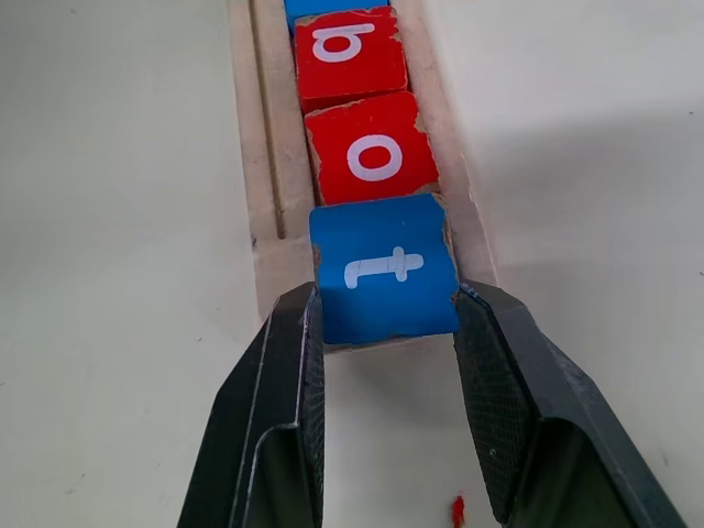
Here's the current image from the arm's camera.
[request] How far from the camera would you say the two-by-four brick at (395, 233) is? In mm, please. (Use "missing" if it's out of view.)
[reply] missing
[request] At which pixel can you see the wooden tray, and how far away, in mm? (Use "missing" if it's out of view.)
[reply] (243, 131), 131 millimeters
